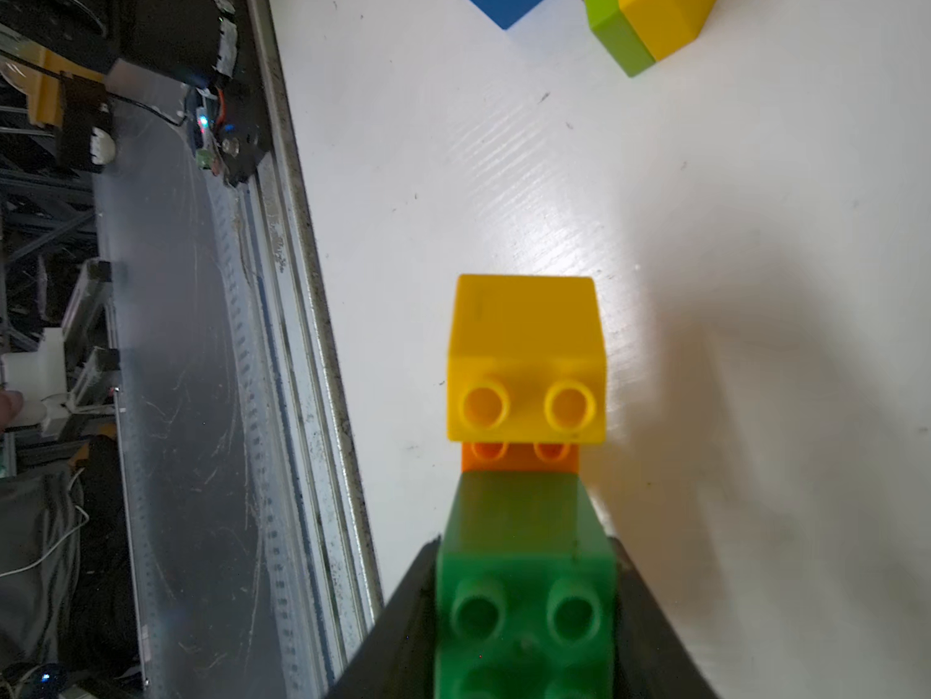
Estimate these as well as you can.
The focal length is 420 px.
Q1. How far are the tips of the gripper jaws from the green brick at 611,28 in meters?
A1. Measured from the fingertips, the green brick at 611,28 is 0.142 m away.

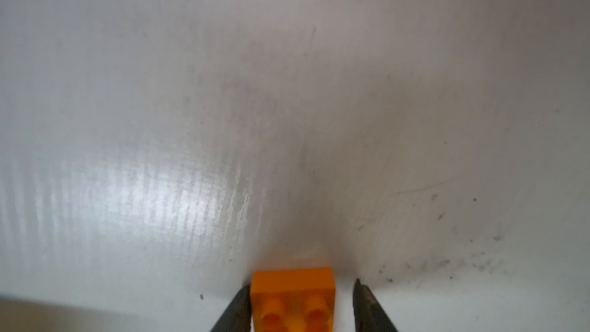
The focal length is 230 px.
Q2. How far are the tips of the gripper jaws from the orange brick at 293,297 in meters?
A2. Measured from the fingertips, the orange brick at 293,297 is 0.012 m away.

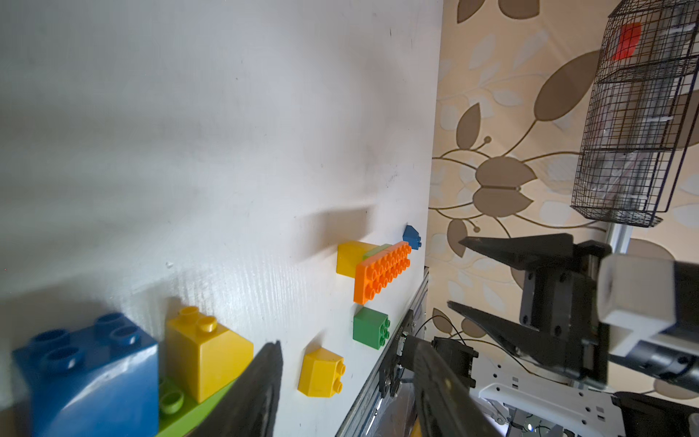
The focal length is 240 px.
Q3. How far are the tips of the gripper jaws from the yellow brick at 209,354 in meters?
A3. Measured from the fingertips, the yellow brick at 209,354 is 0.069 m away.

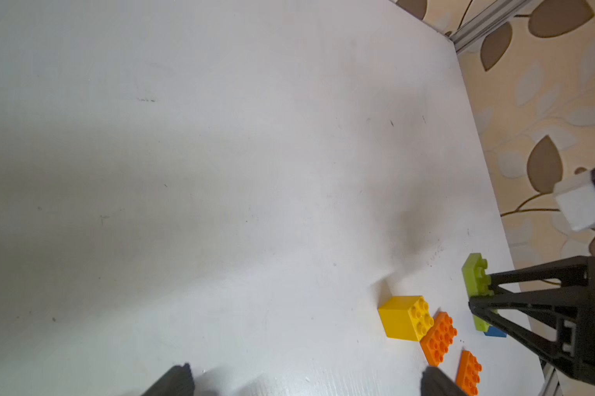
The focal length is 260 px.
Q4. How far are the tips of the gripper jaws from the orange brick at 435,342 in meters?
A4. Measured from the fingertips, the orange brick at 435,342 is 0.278 m away.

